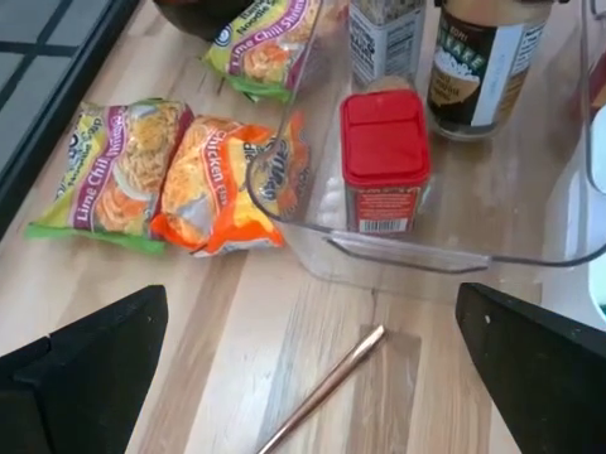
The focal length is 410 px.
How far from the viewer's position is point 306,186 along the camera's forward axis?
31.4 centimetres

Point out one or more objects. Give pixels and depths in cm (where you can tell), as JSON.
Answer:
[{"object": "clear bin", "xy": [445, 257]}, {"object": "red-lidded container", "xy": [383, 159], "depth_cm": 22.9}, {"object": "copper-coloured stick", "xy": [325, 391], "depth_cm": 25.9}, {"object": "jar", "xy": [493, 63], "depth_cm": 24.7}]

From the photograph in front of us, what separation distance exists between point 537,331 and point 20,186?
41.7cm

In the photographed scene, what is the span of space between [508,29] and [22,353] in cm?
26.4

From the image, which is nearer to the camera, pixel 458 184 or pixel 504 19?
pixel 504 19

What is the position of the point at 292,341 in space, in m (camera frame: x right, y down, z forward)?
(-0.008, 0.077, 0.276)

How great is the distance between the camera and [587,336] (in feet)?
0.254

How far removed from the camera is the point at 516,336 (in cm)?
8.7

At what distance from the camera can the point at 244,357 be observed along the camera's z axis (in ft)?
0.903

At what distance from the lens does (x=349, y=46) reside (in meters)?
0.369

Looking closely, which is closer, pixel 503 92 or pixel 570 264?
pixel 570 264

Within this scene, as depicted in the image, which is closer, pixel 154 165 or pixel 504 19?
pixel 504 19

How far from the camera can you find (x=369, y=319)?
277 mm

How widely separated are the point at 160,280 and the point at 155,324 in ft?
0.743

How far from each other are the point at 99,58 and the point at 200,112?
0.151 metres

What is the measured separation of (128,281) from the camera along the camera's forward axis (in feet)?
1.021

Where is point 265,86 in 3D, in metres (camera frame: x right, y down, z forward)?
(-0.031, -0.117, 0.339)

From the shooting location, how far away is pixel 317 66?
344 mm
